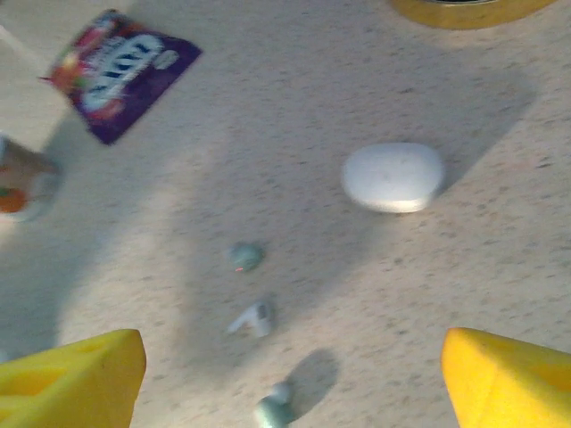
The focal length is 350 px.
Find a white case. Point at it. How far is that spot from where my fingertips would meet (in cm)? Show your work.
Where the fingertips would meet: pixel (292, 347), depth ≈ 9.3 cm
White case: pixel (393, 176), depth ≈ 20.5 cm
Ahead = object depth − fingertip depth = 20.5 − 9.3 = 11.2 cm
Right of the fingertips ≈ 6.2 cm
Down from the fingertips ≈ -5.9 cm
Straight-line distance = √(ahead² + right² + down²) = √(11.2² + 6.2² + (-5.9)²) = 14.1 cm
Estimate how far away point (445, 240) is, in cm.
20.8
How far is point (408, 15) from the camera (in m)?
0.276
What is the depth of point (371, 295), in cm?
21.1
